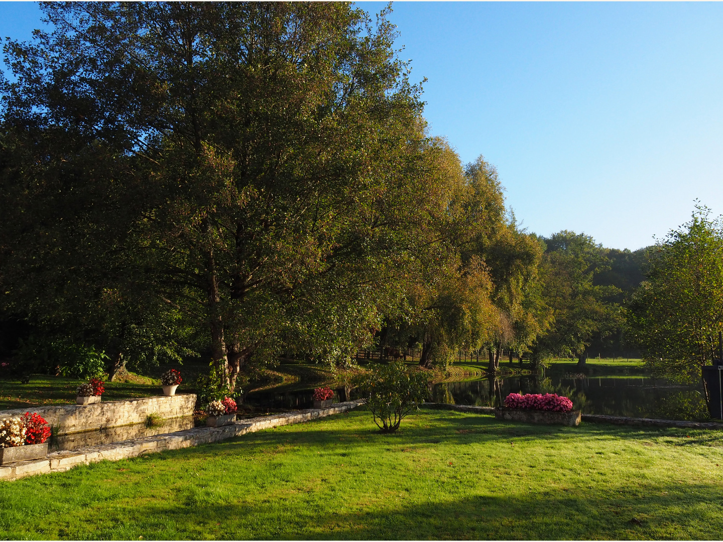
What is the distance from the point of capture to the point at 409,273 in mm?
15451

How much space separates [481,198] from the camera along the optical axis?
32.9m

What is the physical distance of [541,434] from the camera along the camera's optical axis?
37.9 feet

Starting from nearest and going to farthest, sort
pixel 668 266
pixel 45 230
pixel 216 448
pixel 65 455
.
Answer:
pixel 65 455, pixel 216 448, pixel 45 230, pixel 668 266

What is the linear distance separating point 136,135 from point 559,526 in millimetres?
14625

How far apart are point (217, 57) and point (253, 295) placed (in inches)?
284

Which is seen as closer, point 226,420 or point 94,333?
point 226,420

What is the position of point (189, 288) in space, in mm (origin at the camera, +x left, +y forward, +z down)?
(6148, 17040, 634)

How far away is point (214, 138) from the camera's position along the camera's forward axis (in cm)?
1351

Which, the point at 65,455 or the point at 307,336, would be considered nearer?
the point at 65,455

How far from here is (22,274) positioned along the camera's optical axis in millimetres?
12413

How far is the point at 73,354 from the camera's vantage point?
20783 millimetres

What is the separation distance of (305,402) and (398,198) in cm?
994

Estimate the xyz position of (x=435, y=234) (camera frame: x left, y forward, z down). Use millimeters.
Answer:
(-3144, 20324, -1546)

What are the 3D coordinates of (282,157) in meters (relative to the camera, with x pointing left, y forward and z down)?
(2.25, 13.59, -3.22)

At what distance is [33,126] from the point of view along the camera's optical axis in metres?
13.9

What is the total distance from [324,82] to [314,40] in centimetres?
183

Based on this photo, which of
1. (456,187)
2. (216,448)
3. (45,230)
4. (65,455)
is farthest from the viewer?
(456,187)

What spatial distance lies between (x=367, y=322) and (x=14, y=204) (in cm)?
1007

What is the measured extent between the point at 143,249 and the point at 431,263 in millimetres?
9201

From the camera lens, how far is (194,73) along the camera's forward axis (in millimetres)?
13842

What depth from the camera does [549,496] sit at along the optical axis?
21.4 feet

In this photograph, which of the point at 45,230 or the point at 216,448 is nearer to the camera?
the point at 216,448
